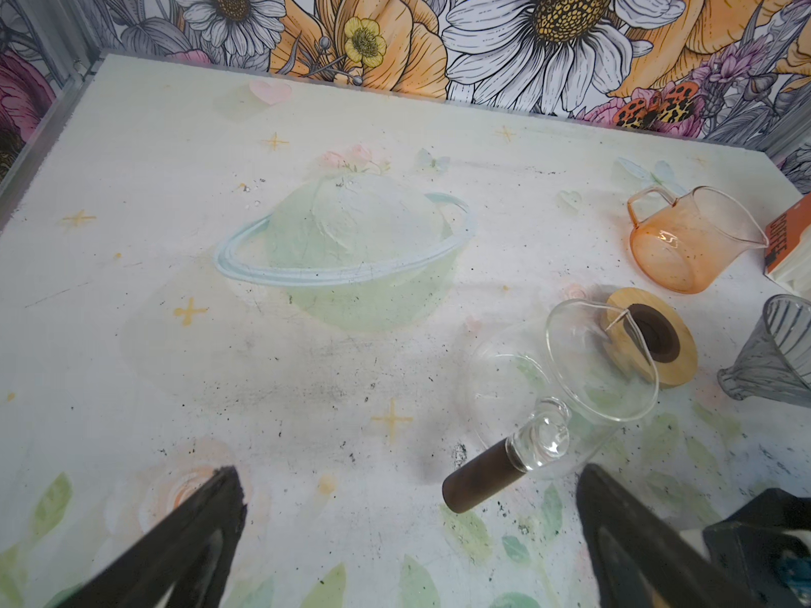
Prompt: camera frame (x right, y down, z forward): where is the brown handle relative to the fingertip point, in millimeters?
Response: [44, 54, 108]

